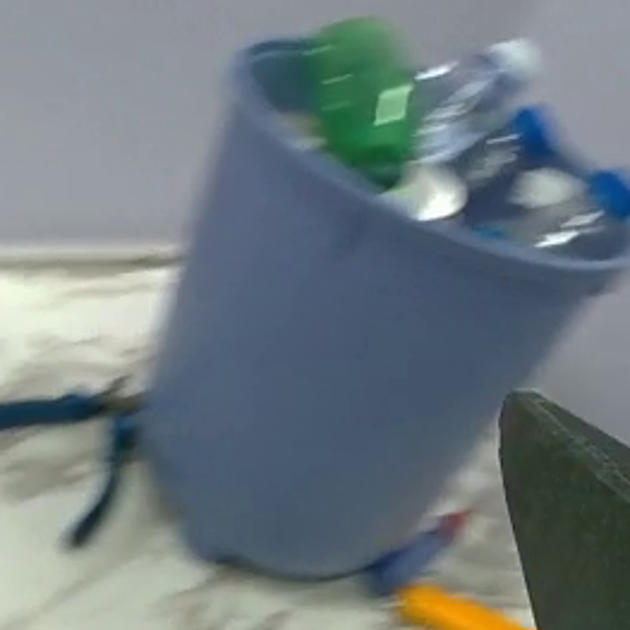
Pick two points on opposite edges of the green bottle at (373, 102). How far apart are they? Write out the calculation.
Real size ~ 5.4 cm
Endpoints: (314, 111), (414, 97)
Apparent size = sqrt((414 - 314)**2 + (111 - 97)**2) = 101 px
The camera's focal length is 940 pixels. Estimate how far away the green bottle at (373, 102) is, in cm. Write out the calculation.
Distance from the camera = focal length * real size / apparent size = 940 * 5.4 / 101 = 50.3 cm
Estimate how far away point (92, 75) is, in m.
0.732
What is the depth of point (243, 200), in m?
0.471
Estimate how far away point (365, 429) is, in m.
0.486
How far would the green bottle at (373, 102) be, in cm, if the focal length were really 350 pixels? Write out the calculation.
Distance from the camera = focal length * real size / apparent size = 350 * 5.4 / 101 = 18.7 cm
